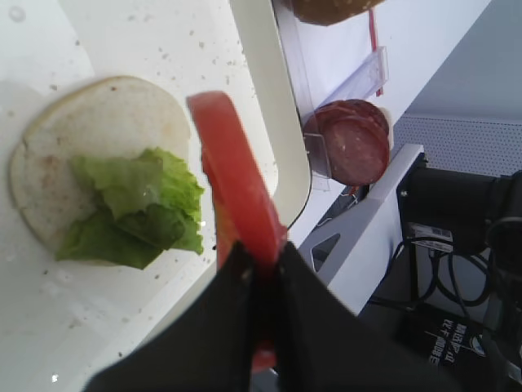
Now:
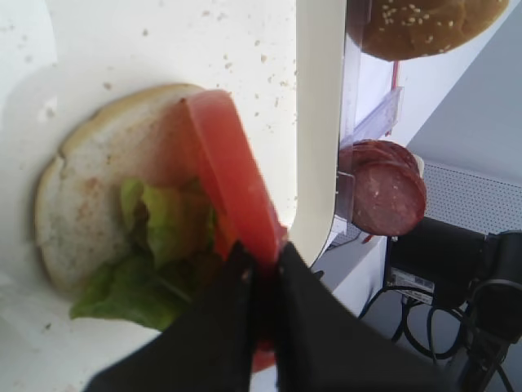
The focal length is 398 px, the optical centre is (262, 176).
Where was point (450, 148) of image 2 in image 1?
[498, 100]
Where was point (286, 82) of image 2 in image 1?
[234, 61]
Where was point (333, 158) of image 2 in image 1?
[295, 122]
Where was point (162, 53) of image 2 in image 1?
[97, 55]
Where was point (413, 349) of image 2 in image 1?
[448, 300]
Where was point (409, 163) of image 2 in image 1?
[373, 116]
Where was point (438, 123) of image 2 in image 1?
[481, 76]
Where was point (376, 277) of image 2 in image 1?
[393, 232]
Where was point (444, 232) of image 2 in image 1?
[452, 180]
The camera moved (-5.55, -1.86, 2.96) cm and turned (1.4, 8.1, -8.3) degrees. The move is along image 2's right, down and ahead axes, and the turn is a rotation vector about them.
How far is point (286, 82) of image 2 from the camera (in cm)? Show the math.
In image 1: (234, 61)
Lens distortion: small
Without the rotation = (234, 61) rotated by (-1.4, -8.1, 8.3) degrees = (194, 63)
Shift in x = 194 - 286 = -92 px
Pixels from centre = 194 - 262 = -68 px
Depth = (focal length * move right - pixels from centre * move ahead) / shift = (398 * (-5.55) - (-68) * 2.96) / (-92) = (-2208.9 - (-201.28)) / (-92) = -2007.62 / (-92) = 21.8 cm
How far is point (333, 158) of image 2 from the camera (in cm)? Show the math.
In image 1: (295, 122)
Lens distortion: small
Without the rotation = (295, 122) rotated by (-1.4, -8.1, 8.3) degrees = (246, 133)
Shift in x = 246 - 333 = -87 px
Pixels from centre = 246 - 262 = -16 px
Depth = (focal length * move right - pixels from centre * move ahead) / shift = (398 * (-5.55) - (-16) * 2.96) / (-87) = (-2208.9 - (-47.36)) / (-87) = -2161.54 / (-87) = 24.8 cm
